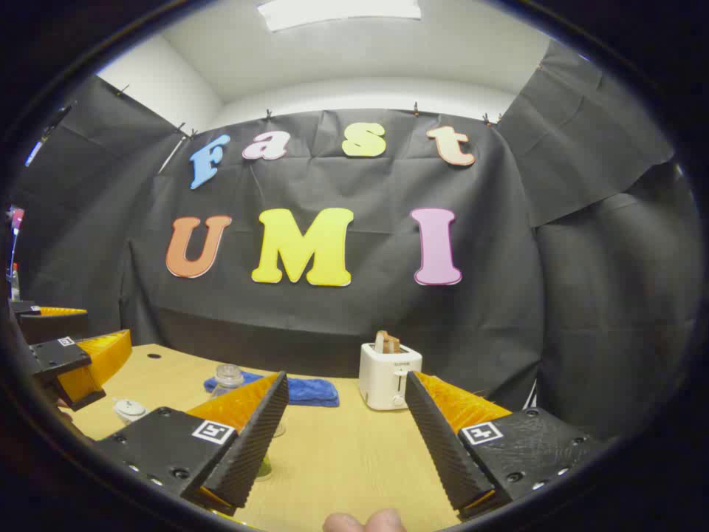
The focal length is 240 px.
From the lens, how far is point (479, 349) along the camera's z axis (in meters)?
0.66

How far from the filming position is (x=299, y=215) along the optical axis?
0.87m

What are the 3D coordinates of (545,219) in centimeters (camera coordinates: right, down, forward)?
(70.1, -20.1, 64.7)

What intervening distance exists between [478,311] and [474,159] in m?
0.77

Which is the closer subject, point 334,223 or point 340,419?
point 340,419

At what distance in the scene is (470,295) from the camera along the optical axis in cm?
71.3

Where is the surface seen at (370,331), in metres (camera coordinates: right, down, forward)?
(0.050, 0.232, 0.719)

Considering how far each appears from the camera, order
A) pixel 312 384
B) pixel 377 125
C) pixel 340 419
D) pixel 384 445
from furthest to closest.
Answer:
pixel 377 125
pixel 312 384
pixel 340 419
pixel 384 445

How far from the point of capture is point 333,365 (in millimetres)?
707

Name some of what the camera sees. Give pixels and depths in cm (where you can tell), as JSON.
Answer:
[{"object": "teapot", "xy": [129, 408]}, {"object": "bottle", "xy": [228, 376], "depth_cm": 19.8}]

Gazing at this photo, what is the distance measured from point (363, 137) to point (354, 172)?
0.932 feet

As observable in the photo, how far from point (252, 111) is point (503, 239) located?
187.8 centimetres

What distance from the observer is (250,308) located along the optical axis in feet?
2.50

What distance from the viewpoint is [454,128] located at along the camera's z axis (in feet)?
3.26

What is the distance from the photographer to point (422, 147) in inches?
37.71

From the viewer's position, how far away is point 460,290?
72.3 cm

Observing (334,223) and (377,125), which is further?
(377,125)

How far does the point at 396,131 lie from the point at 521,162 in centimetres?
63.7
